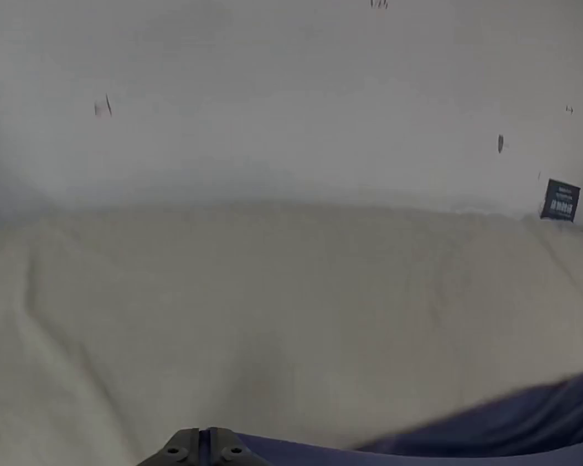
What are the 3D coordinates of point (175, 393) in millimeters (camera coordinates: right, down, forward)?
(-92, 134, 226)

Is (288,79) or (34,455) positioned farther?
(288,79)

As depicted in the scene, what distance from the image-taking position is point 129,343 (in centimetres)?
26.7

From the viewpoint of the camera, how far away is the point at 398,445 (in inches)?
8.23

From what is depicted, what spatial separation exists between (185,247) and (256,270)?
0.387 ft

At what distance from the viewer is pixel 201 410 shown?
216mm

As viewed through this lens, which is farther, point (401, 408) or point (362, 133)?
point (362, 133)

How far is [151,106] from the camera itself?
0.661 metres

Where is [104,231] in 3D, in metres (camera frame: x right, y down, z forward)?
(-0.312, -0.012, 0.472)

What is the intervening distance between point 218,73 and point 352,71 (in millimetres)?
289

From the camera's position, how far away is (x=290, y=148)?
28.55 inches

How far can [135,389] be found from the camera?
0.727ft

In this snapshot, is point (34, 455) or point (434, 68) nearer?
point (34, 455)

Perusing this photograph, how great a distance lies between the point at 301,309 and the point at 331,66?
0.548 metres

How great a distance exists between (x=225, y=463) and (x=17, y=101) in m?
0.989

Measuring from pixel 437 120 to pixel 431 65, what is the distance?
131mm

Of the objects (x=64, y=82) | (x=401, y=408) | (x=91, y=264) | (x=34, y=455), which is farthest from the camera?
(x=64, y=82)

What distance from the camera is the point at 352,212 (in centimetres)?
59.9

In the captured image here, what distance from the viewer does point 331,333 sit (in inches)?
12.41

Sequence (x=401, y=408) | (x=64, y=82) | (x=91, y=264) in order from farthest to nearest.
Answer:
(x=64, y=82) > (x=91, y=264) > (x=401, y=408)

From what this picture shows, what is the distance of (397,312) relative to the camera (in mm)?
355

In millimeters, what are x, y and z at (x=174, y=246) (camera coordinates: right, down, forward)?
(-171, 17, 442)

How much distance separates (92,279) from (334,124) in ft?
1.933
